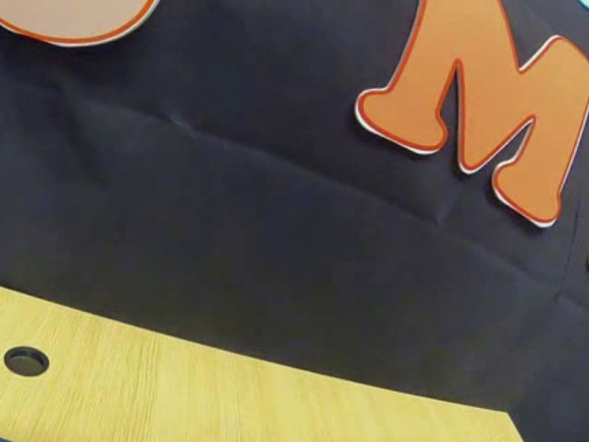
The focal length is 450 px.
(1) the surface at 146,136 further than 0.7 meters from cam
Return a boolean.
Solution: false
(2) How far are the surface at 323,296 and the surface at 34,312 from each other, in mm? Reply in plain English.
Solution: The surface at 323,296 and the surface at 34,312 are 410 millimeters apart.
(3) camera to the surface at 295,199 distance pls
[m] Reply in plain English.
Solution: The depth of the surface at 295,199 is 0.513 meters.
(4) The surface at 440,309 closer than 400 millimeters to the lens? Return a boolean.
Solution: false
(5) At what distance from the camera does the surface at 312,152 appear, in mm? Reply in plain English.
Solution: The surface at 312,152 has a depth from the camera of 492 millimeters.
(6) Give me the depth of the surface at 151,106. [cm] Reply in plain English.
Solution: The surface at 151,106 is at a depth of 43.6 centimeters.
